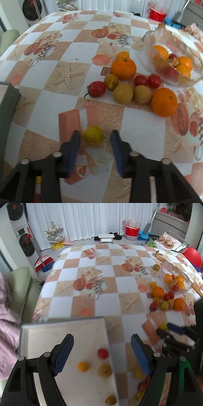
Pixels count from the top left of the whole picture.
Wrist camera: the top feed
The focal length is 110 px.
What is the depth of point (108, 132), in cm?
12.8
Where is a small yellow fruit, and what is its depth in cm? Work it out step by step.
Position in the image: (93, 136)
Edges: (86, 128), (102, 143)
Size in the image = √((102 − 86)² + (143 − 128)²) = 22 px
True size ≈ 2.4 cm
Distance = focal length × true size ÷ size in the image = 110 × 2.4 ÷ 22 = 12.0 cm
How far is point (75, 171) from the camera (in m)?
0.110
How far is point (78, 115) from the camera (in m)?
0.139
